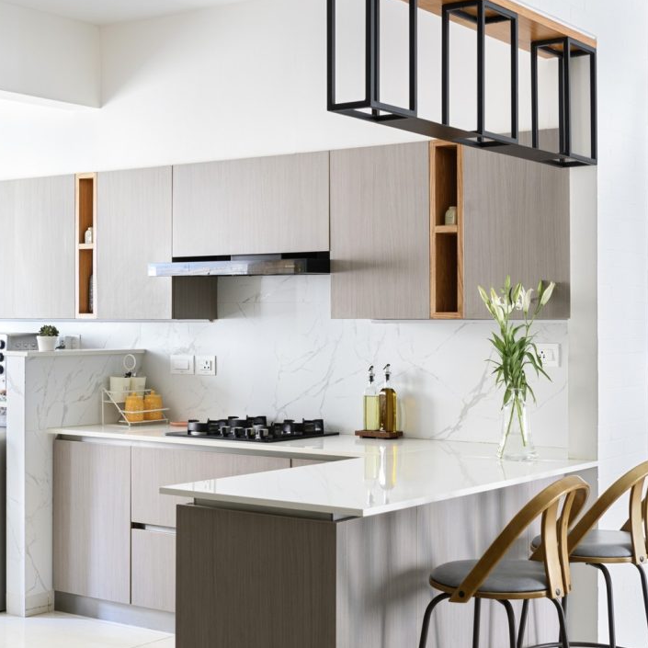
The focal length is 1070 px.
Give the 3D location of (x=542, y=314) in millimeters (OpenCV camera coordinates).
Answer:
(864, -36, 4186)

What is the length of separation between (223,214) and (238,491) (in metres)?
2.27

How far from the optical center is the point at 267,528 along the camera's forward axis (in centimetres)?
312

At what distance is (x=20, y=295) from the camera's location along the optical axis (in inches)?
235

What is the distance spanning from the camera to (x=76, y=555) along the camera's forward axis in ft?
17.3

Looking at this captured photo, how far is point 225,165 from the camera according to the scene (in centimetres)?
517

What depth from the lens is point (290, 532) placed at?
10.1 ft

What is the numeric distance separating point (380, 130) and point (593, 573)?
2.08 meters

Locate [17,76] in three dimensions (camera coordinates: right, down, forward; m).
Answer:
(-1.54, -1.24, 5.47)

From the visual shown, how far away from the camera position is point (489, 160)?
4319mm

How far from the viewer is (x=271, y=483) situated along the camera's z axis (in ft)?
10.9

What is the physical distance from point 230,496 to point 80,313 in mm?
2878

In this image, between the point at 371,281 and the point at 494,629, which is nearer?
the point at 494,629

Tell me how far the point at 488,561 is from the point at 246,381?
2.70 metres

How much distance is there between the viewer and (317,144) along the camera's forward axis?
495 centimetres

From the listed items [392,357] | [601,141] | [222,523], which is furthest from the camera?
[392,357]

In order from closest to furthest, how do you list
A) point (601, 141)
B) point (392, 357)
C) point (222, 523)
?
point (222, 523) → point (601, 141) → point (392, 357)

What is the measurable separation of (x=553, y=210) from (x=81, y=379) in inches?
105

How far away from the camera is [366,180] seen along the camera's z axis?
4684 mm

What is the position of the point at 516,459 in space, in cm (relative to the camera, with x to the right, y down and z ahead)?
(74, 52, 405)

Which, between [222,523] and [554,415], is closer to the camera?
[222,523]

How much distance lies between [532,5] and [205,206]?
2105 mm

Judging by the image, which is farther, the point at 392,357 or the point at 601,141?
the point at 392,357
